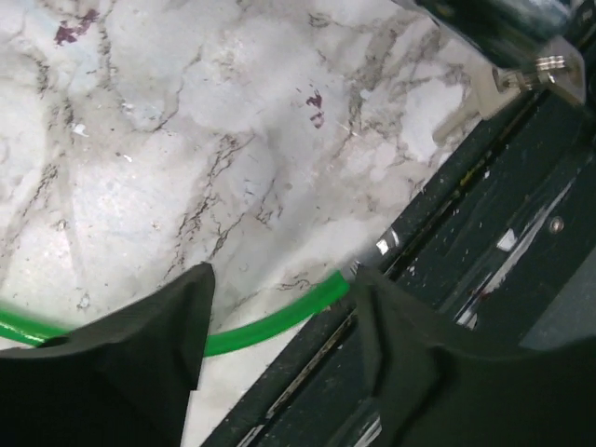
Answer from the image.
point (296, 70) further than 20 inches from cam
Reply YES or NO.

NO

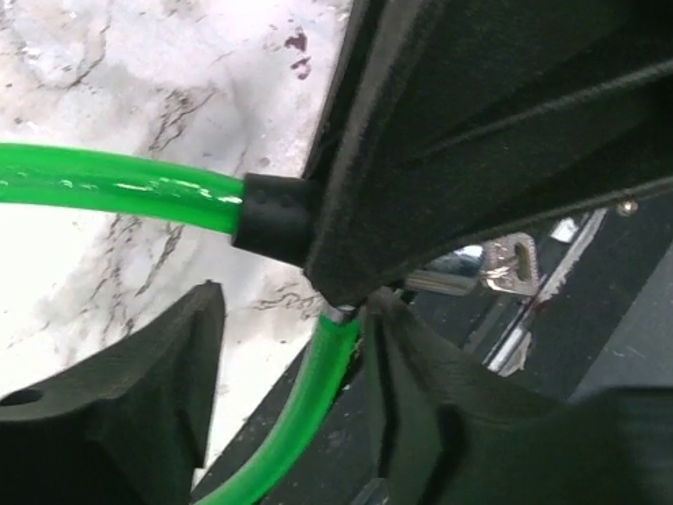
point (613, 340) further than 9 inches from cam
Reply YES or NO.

YES

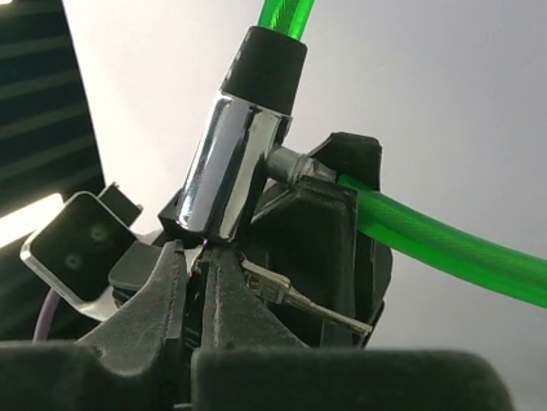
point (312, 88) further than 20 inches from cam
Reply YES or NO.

YES

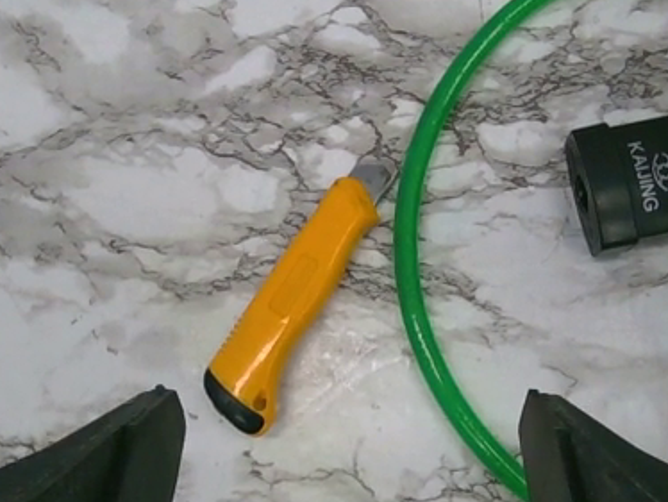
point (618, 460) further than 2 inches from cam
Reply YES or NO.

YES

